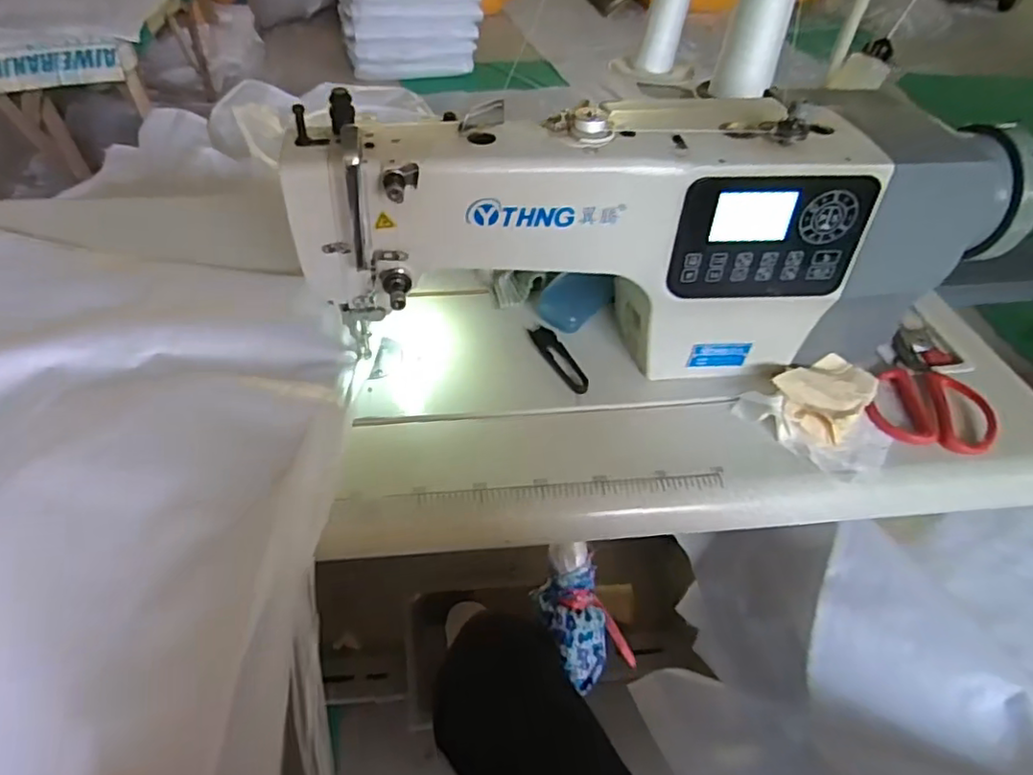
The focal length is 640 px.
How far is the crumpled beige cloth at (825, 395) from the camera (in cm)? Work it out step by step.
Opposite edges: (775, 375), (851, 430)
Physical span ~ 8.7 cm
Span in the image = sqrt((851 - 775)**2 + (430 - 375)**2) = 94 px
Depth = focal length * physical span / span in the image = 640 * 8.7 / 94 = 59.2 cm
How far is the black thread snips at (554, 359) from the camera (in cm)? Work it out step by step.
Opposite edges: (534, 327), (586, 393)
Physical span ~ 8.3 cm
Span in the image = sqrt((586 - 534)**2 + (393 - 327)**2) = 84 px
Depth = focal length * physical span / span in the image = 640 * 8.3 / 84 = 63.2 cm
